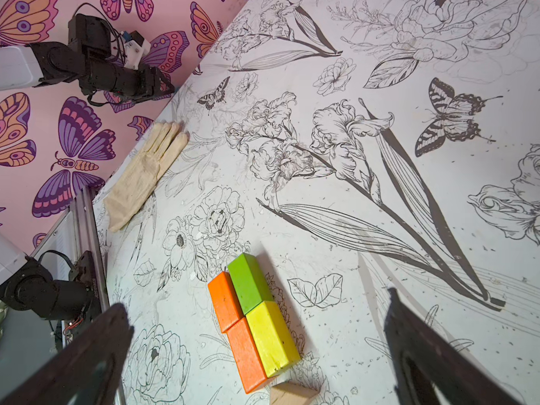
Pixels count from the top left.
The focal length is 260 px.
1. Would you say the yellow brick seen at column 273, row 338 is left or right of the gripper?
It's right for the yellow brick seen at column 273, row 338.
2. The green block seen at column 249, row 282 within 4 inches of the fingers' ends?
No
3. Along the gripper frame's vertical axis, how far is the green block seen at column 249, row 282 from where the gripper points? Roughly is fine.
In the gripper frame, the vertical correction needed to align with the green block seen at column 249, row 282 is 17 centimeters down.
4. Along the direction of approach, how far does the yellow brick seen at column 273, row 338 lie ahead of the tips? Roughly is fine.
Estimated 11 centimeters.
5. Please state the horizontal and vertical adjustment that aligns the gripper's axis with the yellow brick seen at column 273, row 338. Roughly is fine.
Move the gripper 2 centimeters right and 18 centimeters down.
